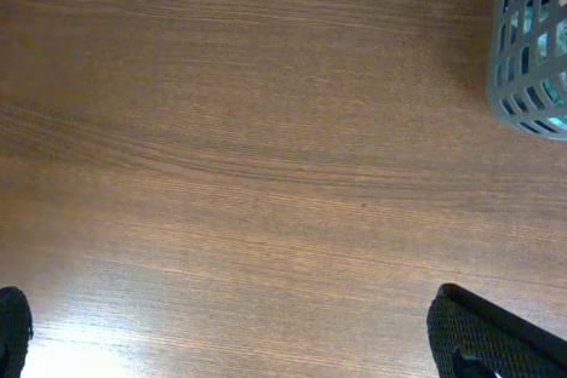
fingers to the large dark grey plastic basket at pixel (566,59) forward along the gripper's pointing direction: 0.170 meters
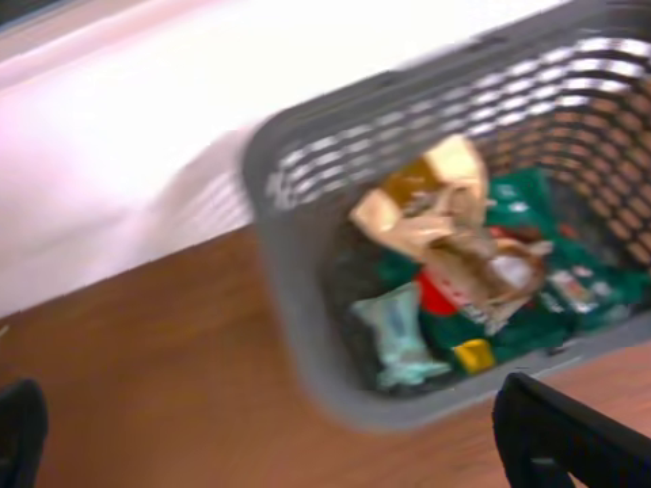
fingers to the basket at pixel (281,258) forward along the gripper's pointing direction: 0.250 meters
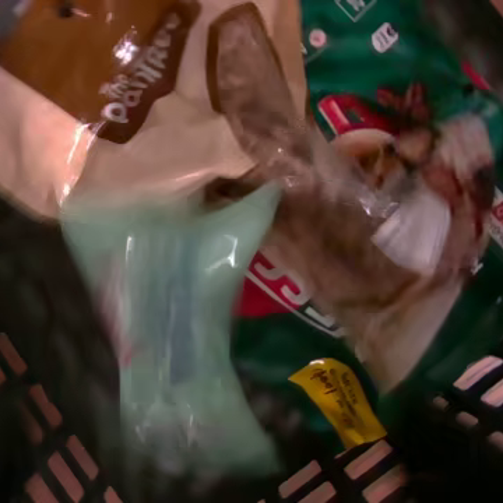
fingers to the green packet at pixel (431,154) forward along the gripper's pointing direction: 0.126 meters
